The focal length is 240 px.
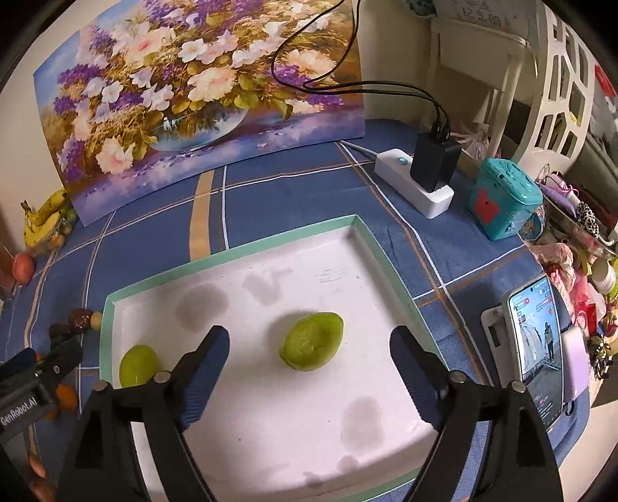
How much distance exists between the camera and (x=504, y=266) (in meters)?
0.211

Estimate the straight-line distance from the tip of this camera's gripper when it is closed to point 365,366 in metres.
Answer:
0.078

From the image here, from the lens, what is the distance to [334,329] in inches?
6.50

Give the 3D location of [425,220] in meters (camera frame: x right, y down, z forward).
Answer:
(0.144, -0.055, 0.261)

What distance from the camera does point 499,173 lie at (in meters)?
0.192

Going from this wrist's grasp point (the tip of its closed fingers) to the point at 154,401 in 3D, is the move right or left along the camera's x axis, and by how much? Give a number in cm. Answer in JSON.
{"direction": "left", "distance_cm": 4.9}

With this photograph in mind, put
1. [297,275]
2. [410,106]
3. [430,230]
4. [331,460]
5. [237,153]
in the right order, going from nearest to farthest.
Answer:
1. [331,460]
2. [297,275]
3. [430,230]
4. [237,153]
5. [410,106]

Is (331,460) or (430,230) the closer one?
(331,460)

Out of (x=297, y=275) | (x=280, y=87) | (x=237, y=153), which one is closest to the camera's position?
(x=297, y=275)

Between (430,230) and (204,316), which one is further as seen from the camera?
(430,230)

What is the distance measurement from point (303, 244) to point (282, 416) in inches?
6.27

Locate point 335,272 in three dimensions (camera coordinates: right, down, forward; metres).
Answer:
(0.026, 0.007, 0.226)

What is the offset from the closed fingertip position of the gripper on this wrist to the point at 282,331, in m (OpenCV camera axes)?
(-0.022, 0.020, 0.067)

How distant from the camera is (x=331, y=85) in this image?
299 mm

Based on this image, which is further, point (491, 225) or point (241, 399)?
point (491, 225)

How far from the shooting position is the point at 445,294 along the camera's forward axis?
202 mm

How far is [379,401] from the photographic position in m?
0.157

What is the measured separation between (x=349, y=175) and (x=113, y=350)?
1.199 ft

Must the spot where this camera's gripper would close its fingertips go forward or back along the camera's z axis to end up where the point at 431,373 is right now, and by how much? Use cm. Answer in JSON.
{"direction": "back", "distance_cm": 5.9}

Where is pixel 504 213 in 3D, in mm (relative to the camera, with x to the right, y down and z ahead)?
(231, -61, 203)

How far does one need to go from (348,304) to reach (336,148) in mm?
273

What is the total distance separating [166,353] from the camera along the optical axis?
0.186m

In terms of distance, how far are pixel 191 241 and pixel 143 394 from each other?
0.225 metres

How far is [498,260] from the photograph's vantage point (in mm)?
216

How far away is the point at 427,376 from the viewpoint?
0.069 m

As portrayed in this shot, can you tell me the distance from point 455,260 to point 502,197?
10.1 centimetres

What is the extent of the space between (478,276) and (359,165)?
0.746 feet
